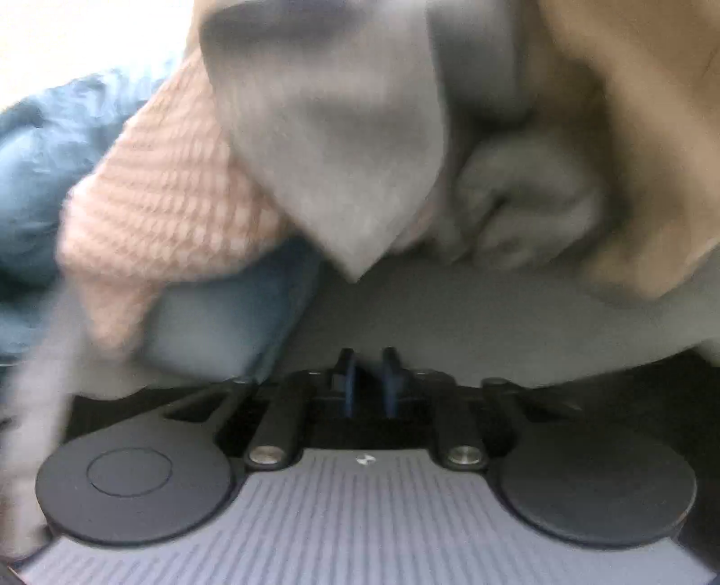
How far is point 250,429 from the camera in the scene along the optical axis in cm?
7.3

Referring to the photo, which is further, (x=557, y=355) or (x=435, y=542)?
(x=557, y=355)

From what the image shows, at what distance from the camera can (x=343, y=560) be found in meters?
0.034

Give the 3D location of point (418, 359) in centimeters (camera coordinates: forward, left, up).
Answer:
(13.5, -2.2, -3.2)

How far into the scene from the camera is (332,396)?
88mm

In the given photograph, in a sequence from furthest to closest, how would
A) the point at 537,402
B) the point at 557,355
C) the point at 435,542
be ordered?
the point at 557,355 → the point at 537,402 → the point at 435,542

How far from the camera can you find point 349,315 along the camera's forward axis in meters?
0.159

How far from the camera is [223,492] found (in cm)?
4.3

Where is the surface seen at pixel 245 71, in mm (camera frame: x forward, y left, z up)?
(81, 36, 63)

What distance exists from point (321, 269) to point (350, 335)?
0.044 meters

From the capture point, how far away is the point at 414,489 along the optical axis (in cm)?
4.7

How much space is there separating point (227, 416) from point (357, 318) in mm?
94

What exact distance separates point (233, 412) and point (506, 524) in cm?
6.1

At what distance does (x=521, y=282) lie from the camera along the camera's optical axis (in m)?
0.138

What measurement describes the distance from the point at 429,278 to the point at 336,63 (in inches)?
4.08

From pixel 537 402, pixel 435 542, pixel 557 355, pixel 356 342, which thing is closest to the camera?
pixel 435 542

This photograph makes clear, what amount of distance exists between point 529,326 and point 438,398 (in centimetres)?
6.8

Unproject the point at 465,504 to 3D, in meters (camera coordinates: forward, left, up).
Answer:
(0.042, -0.015, -0.035)

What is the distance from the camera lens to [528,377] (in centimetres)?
11.3

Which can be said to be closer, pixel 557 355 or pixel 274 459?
pixel 274 459

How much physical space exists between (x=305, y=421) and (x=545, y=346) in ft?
0.316

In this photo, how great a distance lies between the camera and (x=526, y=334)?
4.87 inches
